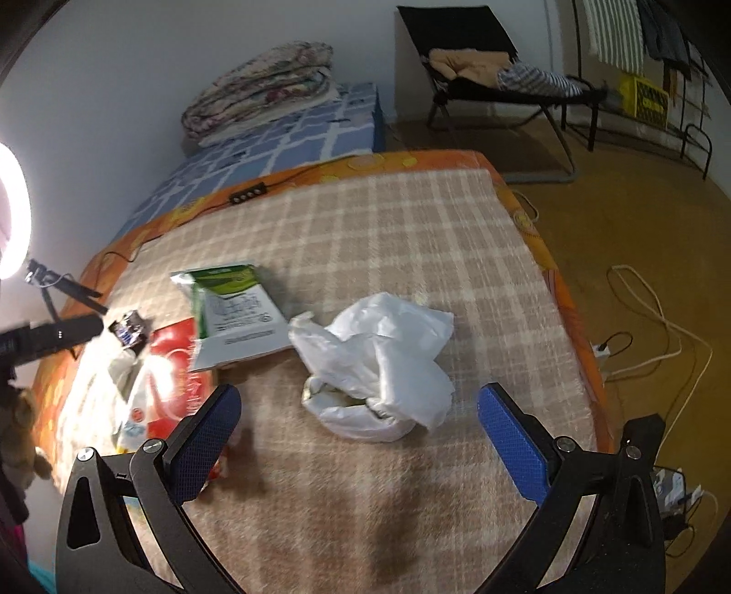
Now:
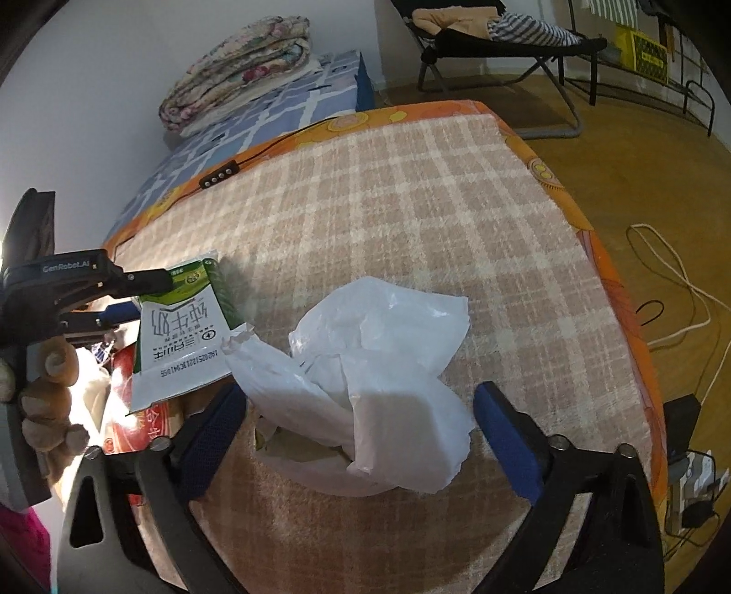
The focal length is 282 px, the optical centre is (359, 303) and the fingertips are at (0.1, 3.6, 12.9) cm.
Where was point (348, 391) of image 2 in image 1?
[377, 356]
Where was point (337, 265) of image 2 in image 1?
[358, 283]
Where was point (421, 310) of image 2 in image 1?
[421, 318]
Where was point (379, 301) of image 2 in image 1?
[392, 309]
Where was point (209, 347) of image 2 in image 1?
[267, 327]
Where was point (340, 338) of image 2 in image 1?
[367, 330]
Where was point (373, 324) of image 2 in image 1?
[388, 323]
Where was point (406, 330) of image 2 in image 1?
[411, 329]
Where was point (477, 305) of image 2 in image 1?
[460, 319]
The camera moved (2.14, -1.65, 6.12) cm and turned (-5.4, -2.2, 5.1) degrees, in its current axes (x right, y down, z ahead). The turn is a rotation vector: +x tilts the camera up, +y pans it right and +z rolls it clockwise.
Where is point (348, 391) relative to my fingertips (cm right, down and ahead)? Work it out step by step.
In image 1: (377, 356)
Lens distortion: small
Without the rotation = (377, 356) rotated by (5.4, 2.2, -5.1) degrees = (391, 327)
Parallax in y = 327 - 391 = -64 px
Pixels from centre = 327 - 303 = 24 px
Depth = (focal length × move down - pixels from centre × move ahead) / parallax = (282 × (-1.65) - 24 × 6.12) / (-64) = (-465.3 - 146.88) / (-64) = -612.18 / (-64) = 9.6 cm
Right of the camera = (x - centre x) × depth / focal length = (348 - 359) × 9.6 / 282 = -0.4 cm
Down from the camera = (y - centre y) × depth / focal length = (391 - 303) × 9.6 / 282 = 3.0 cm
Offset = (right, down, depth) - fingertips = (-0.4, 3.0, 9.6) - (0.1, 3.6, 12.9) = (-0.5, -0.6, -3.3) cm
If I closed now, would that point be between the fingertips? maybe
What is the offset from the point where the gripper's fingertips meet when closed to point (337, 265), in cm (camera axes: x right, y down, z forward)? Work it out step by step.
In image 1: (358, 283)
Lens distortion: small
Without the rotation = (358, 283) rotated by (5.4, 2.2, -5.1) degrees = (366, 256)
Parallax in x = 366 - 337 = 29 px
Pixels from centre = 366 - 359 = 7 px
Depth = (focal length × move right - pixels from centre × move ahead) / parallax = (282 × 2.14 - 7 × 6.12) / 29 = (603.48 - 42.84) / 29 = 560.64 / 29 = 19.3 cm
Right of the camera = (x - centre x) × depth / focal length = (337 - 359) × 19.3 / 282 = -1.5 cm
Down from the camera = (y - centre y) × depth / focal length = (265 - 303) × 19.3 / 282 = -2.6 cm
Offset = (right, down, depth) - fingertips = (-1.5, -2.6, 19.3) - (0.1, 3.6, 12.9) = (-1.6, -6.2, 6.4) cm
If I closed now, would that point be between the fingertips? no
